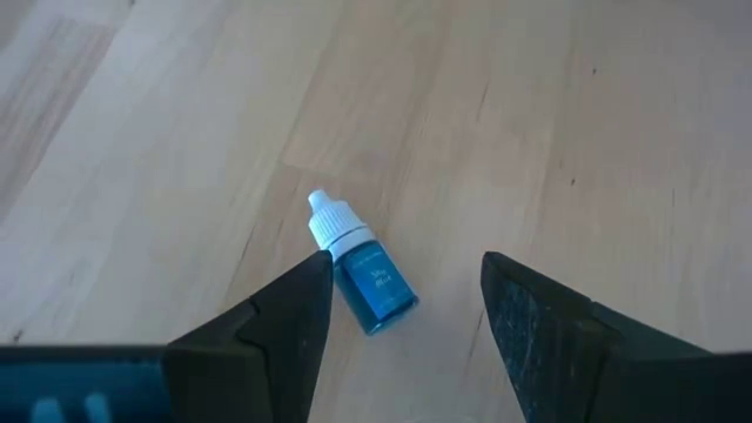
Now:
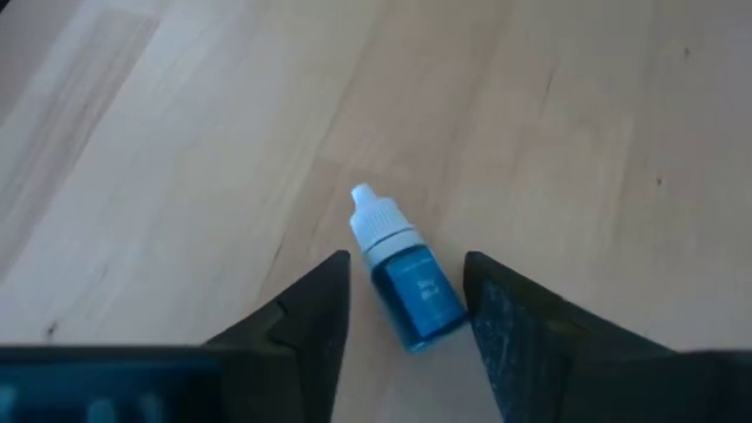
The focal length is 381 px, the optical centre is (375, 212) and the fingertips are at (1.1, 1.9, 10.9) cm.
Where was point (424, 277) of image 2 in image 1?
[377, 267]
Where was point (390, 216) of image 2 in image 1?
[345, 217]
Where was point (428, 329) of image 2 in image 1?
[383, 312]
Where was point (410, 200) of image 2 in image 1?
[365, 199]
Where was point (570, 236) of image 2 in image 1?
[501, 229]
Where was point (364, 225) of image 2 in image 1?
[322, 225]
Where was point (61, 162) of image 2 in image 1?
[18, 171]
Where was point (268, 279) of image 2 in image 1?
[234, 278]
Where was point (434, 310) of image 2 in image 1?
[387, 295]
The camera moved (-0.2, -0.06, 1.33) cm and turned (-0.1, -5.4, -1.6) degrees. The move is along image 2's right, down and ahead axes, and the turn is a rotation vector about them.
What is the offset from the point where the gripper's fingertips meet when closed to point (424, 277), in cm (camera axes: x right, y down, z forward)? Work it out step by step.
Same point in image 1: (377, 267)
Lens distortion: small
With the camera's turn undone = (377, 267) rotated by (0.1, 5.4, 1.6) degrees = (411, 267)
Parallax in x = 411 - 424 = -13 px
Pixels from centre = 411 - 375 = 36 px
Depth = (focal length * move right - pixels from centre * move ahead) / parallax = (381 * (-0.2) - 36 * 1.33) / (-13) = (-76.2 - 47.88) / (-13) = -124.08 / (-13) = 9.5 cm
Right of the camera = (x - centre x) * depth / focal length = (424 - 375) * 9.5 / 381 = 1.2 cm
Down from the camera = (y - centre y) * depth / focal length = (277 - 212) * 9.5 / 381 = 1.6 cm
From the fingertips = (right, down, depth) - fingertips = (1.2, 1.6, 9.5) - (1.1, 1.9, 10.9) = (0.1, -0.3, -1.4) cm
Is that point where the fingertips would close? yes
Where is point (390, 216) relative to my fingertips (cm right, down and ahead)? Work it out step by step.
Same point in image 1: (345, 217)
Lens distortion: small
With the camera's turn undone = (345, 217) rotated by (0.1, 5.4, 1.6) degrees = (381, 216)
Parallax in x = 381 - 390 = -9 px, too small to triangulate
Depth ~ 10.5 cm
Right of the camera = (x - centre x) * depth / focal length = (390 - 375) * 10.5 / 381 = 0.4 cm
Down from the camera = (y - centre y) * depth / focal length = (216 - 212) * 10.5 / 381 = 0.1 cm
From the fingertips = (right, down, depth) - fingertips = (0.4, 0.1, 10.5) - (1.1, 1.9, 10.9) = (-0.7, -1.8, -0.4) cm
Is that point where the fingertips would close? maybe
